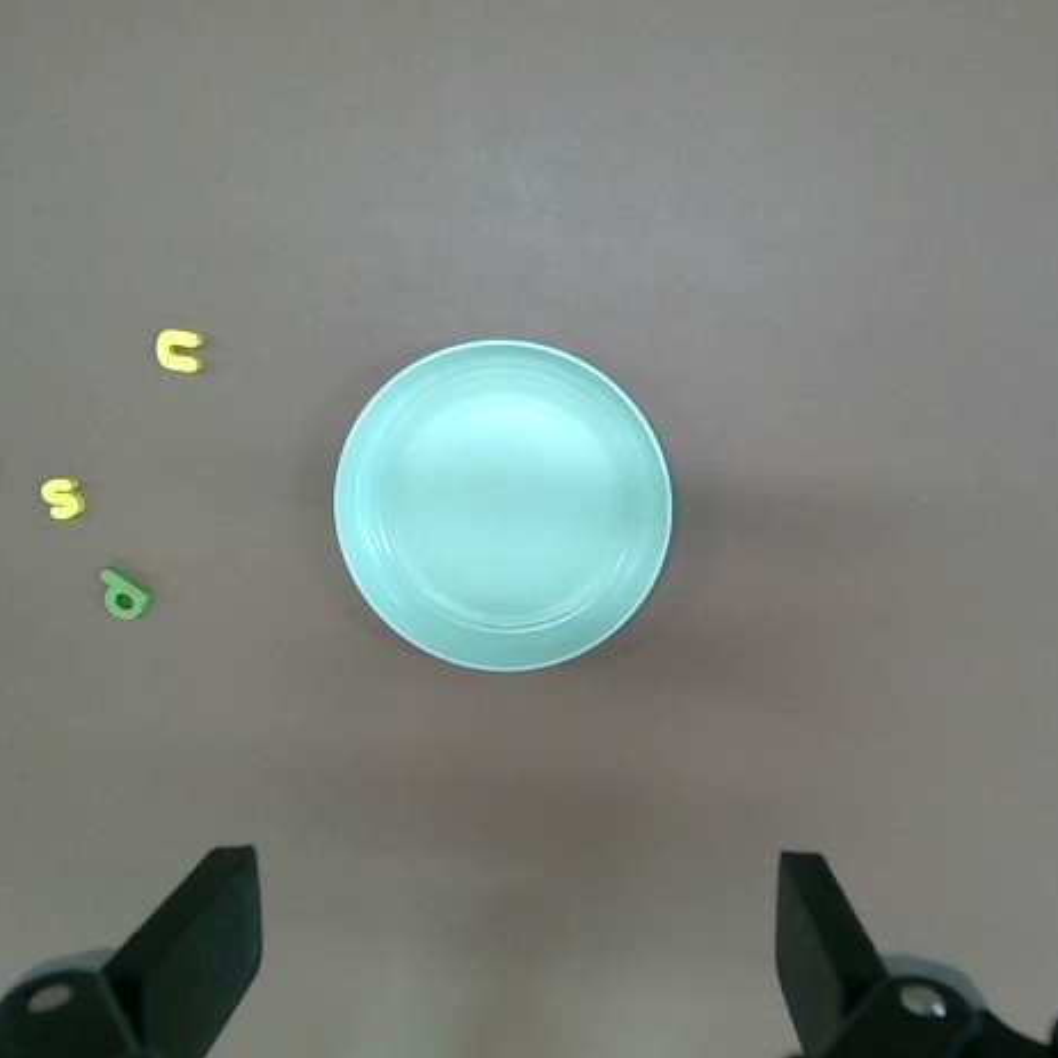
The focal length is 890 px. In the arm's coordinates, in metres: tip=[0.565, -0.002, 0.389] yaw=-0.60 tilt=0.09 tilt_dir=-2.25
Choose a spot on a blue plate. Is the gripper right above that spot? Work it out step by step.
Blue plate: pixel (501, 503)
Going straight down, the gripper lands at: (566, 519)
Gap right in the image ≈ -0.039 m
Gap up in the image ≈ 0.010 m
Image right, in the arm's axes = (cos(yaw), sin(yaw)) = (cos(-0.60), sin(-0.60)) = (0.825, -0.565)
Image up, in the arm's axes = (-sin(yaw), cos(yaw)) = (0.565, 0.825)
Move = gap right * image right + gap up * image up = -0.039 * (0.825, -0.565) + 0.010 * (0.565, 0.825) = (-0.027, 0.030) m
Target = tip + move = (0.565, -0.002) + (-0.027, 0.030) = (0.538, 0.028) m
Length of the move = sqrt((-0.027)^2 + 0.030^2) = 0.040 m
Lined up (within 0.02 m)? 0.040 >= 0.02, so no
